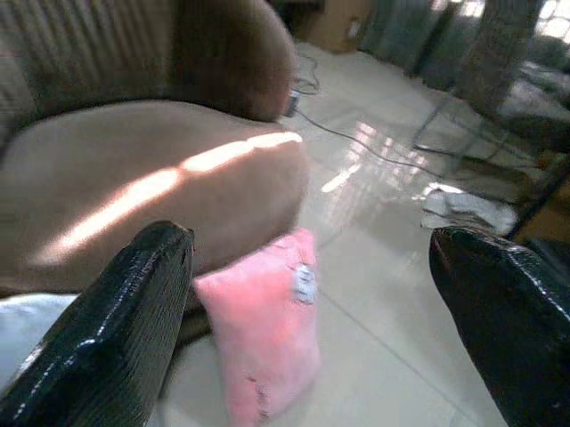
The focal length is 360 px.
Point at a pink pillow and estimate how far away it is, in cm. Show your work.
Location: (267, 342)
Edge pixels: (216, 343), (316, 317)
Size in the image = sqrt((316 - 216)^2 + (343 - 317)^2) = 103 px
Actual size ≈ 20.0 cm
Distance from the camera = focal length * actual size / size in the image = 360 * 20.0 / 103 = 69.9 cm
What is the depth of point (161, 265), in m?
0.077
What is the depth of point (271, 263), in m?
0.648
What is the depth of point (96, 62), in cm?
79.3
